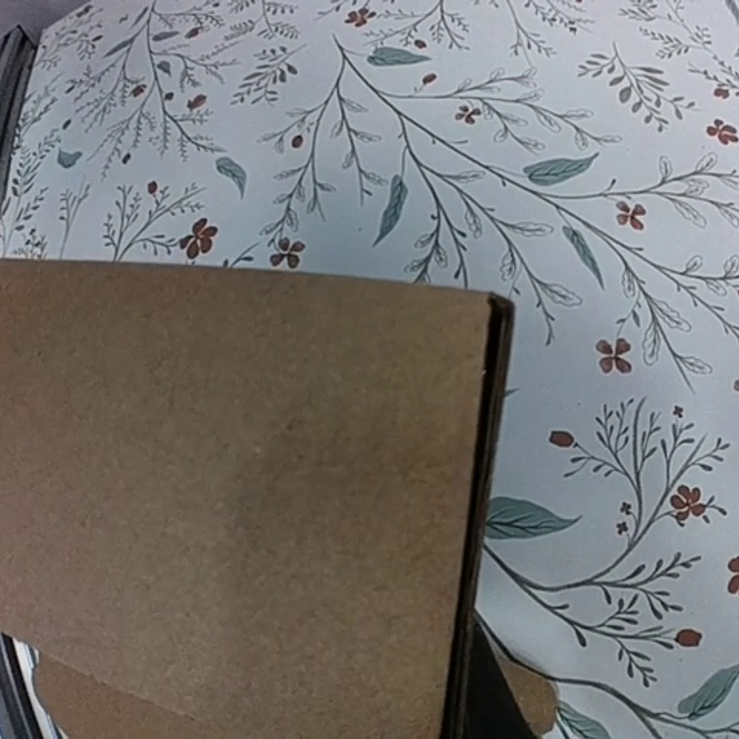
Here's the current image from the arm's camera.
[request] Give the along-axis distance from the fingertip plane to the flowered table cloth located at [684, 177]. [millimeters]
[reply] 155 mm.
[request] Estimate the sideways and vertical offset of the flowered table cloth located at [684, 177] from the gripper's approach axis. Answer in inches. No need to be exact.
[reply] Right 4 in and up 3 in.
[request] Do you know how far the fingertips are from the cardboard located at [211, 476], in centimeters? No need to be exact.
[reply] 6 cm.
